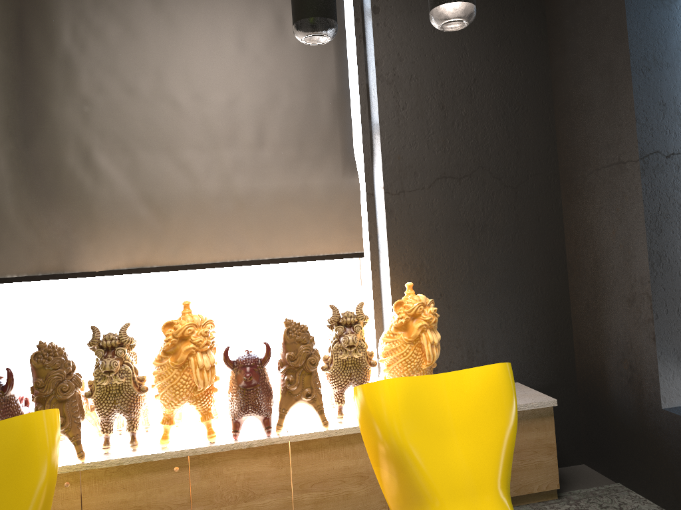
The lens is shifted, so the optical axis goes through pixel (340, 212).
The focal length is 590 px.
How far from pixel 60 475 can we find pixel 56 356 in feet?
1.69

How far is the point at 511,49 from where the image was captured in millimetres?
3537

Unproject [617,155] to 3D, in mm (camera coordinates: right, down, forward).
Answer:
(1431, -297, 3038)

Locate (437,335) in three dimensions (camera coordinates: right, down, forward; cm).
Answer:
(47, 60, 284)

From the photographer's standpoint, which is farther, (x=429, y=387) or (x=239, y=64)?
(x=239, y=64)

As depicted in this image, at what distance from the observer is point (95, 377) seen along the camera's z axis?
2.58 meters

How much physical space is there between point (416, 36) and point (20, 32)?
7.14ft

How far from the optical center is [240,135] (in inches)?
133

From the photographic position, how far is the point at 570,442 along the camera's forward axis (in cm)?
346

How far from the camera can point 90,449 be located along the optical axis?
2683 millimetres

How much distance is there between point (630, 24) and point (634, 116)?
0.46 meters

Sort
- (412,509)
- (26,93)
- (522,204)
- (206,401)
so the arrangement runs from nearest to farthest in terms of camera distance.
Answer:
(412,509)
(206,401)
(26,93)
(522,204)

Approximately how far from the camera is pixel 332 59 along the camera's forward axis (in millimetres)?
3530

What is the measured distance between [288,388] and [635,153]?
2042 mm

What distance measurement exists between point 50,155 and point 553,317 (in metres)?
2.98

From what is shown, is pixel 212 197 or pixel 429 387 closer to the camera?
pixel 429 387

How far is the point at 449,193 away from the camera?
3.40 m

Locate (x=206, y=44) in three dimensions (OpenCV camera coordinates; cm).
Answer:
(-77, -97, 338)

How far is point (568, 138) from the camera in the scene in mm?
3446

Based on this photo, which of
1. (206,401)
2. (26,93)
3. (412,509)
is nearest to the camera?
(412,509)

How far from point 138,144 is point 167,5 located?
817 mm

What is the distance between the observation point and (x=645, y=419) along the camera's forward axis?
9.65 feet
